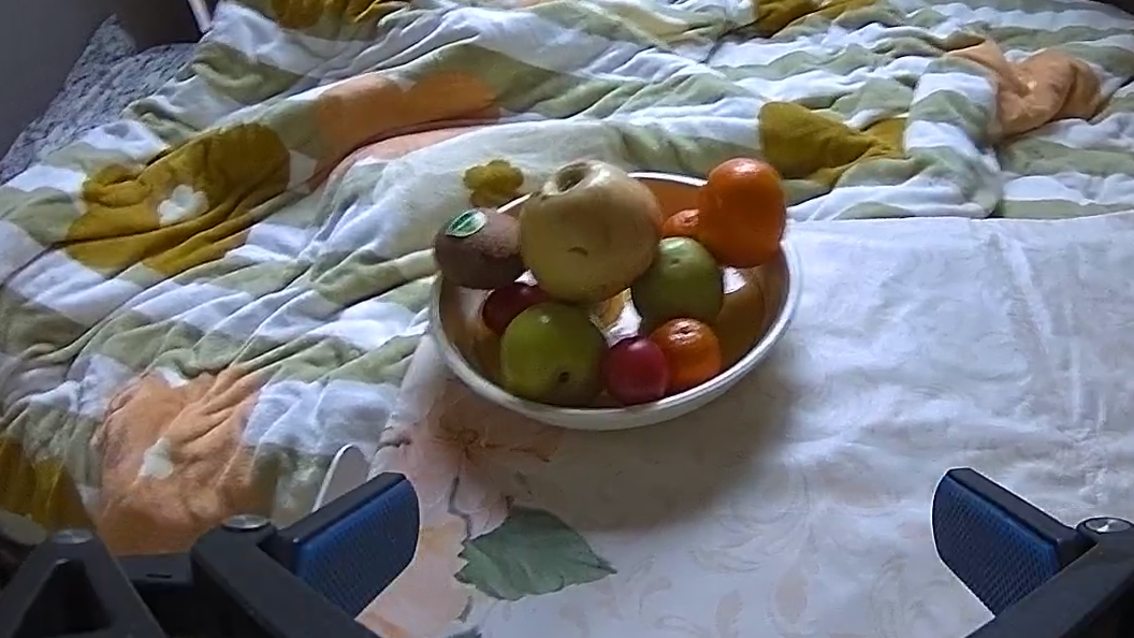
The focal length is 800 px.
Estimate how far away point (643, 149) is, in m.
0.868
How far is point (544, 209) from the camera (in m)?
0.368
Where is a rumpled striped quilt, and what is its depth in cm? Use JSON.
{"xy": [332, 202], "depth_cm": 86.6}
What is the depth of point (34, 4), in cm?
96.4
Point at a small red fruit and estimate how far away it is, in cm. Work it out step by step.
Location: (635, 368)
Edges: (602, 379), (667, 363)
Size in the image = √((667 - 602)² + (379 - 363)²) = 67 px
Physical size ≈ 3.1 cm
Depth = focal length × physical size / size in the image = 800 × 3.1 / 67 = 37.0 cm
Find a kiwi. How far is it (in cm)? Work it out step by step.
Location: (479, 250)
Edges: (470, 209), (485, 290)
Size in the image = √((485 - 470)² + (290 - 209)²) = 82 px
Physical size ≈ 4.3 cm
Depth = focal length × physical size / size in the image = 800 × 4.3 / 82 = 42.0 cm
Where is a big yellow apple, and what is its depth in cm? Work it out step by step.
Location: (590, 245)
Edges: (536, 280), (645, 182)
Size in the image = √((645 - 536)² + (280 - 182)²) = 147 px
Physical size ≈ 6.9 cm
Depth = focal length × physical size / size in the image = 800 × 6.9 / 147 = 37.6 cm
